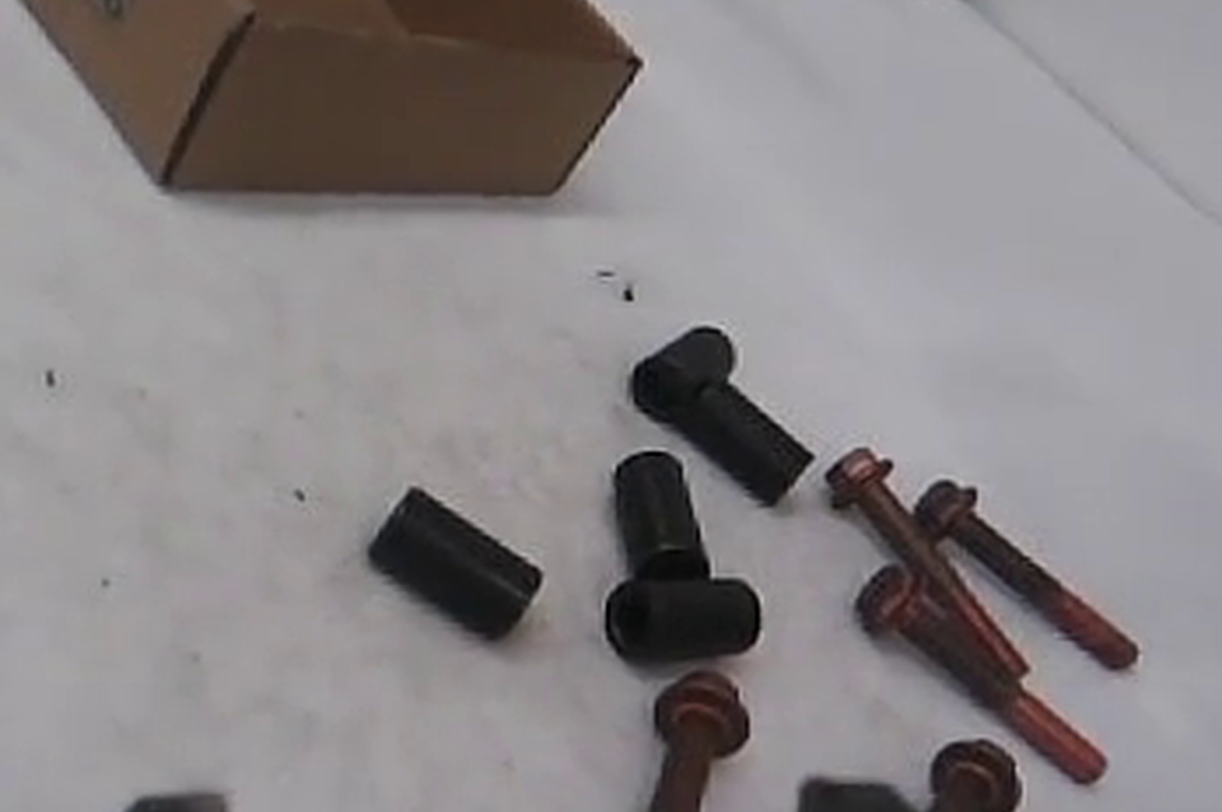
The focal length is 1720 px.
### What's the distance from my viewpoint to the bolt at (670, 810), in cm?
That's 33.0 centimeters.

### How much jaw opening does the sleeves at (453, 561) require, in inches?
Looks like 0.7 inches.

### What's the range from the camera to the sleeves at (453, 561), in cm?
Roughly 34.5 centimeters from the viewpoint.

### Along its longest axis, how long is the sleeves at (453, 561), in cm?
Around 3.3 centimeters, longest side.

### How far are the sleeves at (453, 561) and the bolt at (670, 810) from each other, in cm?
6.4 centimeters or so.

